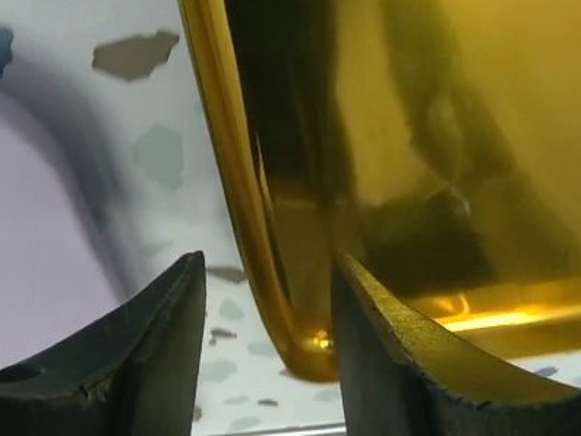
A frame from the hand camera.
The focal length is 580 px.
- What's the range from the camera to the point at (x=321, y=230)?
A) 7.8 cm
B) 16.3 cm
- B)
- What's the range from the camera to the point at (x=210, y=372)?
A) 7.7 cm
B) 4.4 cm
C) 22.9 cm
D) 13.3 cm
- C)
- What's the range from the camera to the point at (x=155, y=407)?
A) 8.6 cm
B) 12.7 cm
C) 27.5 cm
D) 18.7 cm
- A)
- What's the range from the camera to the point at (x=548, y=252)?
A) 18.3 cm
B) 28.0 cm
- A)
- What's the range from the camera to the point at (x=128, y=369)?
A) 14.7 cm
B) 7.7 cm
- B)
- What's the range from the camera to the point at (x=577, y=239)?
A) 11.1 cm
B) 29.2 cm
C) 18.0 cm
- C)
